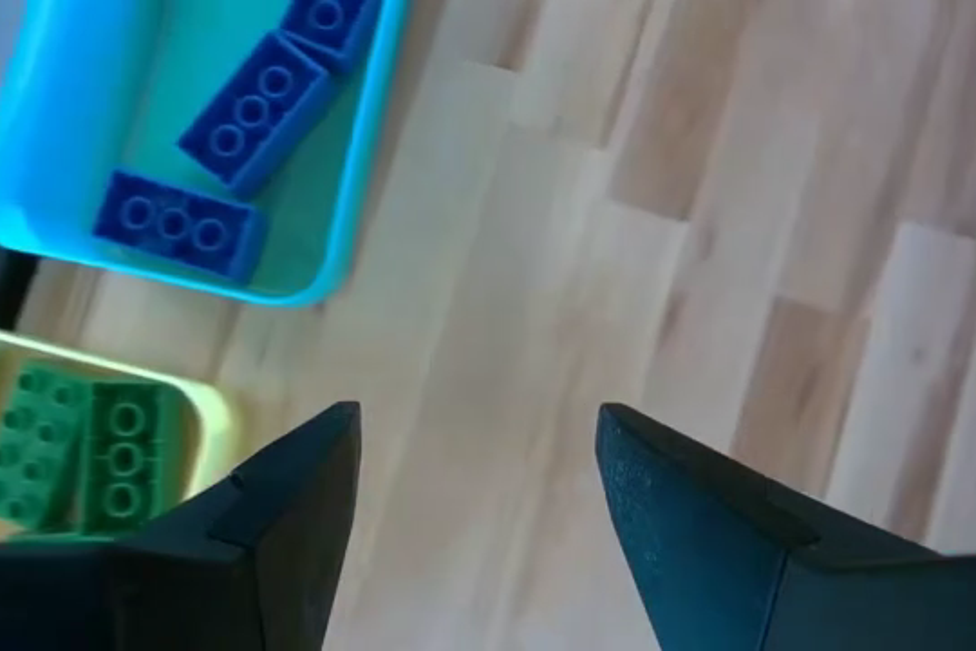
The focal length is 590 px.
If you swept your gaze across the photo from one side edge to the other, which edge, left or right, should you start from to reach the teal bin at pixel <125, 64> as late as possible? Right.
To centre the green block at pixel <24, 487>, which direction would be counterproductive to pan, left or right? Right.
